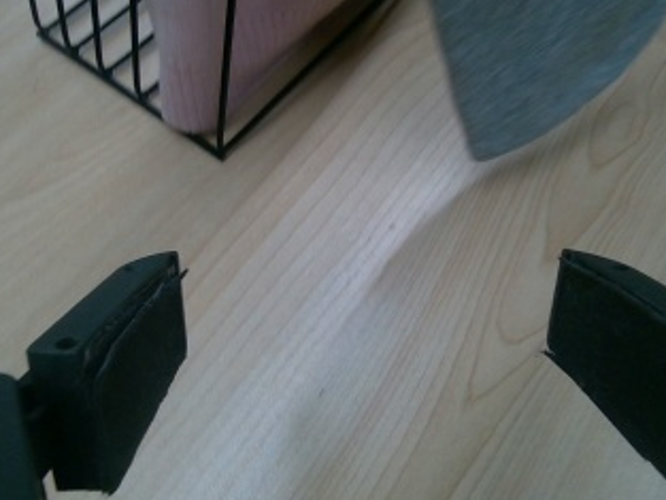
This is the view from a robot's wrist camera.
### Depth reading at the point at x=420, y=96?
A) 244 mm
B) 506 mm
A

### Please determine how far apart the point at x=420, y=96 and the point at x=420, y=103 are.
4 mm

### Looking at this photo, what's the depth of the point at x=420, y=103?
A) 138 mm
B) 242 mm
B

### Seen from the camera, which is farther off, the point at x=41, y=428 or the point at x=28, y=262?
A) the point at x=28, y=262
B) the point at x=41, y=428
A

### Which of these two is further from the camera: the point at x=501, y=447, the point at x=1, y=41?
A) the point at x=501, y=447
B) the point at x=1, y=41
B

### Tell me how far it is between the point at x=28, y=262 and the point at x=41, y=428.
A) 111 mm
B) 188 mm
B

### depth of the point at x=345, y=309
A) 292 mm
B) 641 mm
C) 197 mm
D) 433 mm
C

